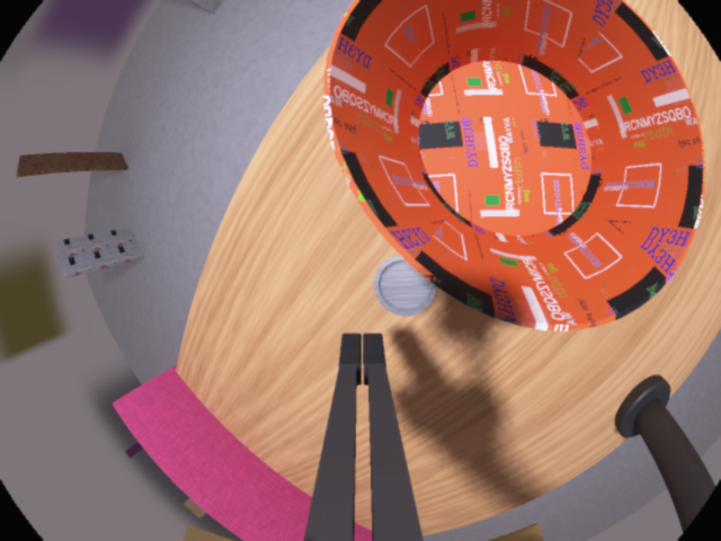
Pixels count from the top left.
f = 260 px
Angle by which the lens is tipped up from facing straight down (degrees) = 22
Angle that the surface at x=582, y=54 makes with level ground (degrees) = 74
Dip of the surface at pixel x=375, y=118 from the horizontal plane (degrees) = 74
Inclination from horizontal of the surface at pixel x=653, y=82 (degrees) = 74
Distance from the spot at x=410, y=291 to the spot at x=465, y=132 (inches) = 6
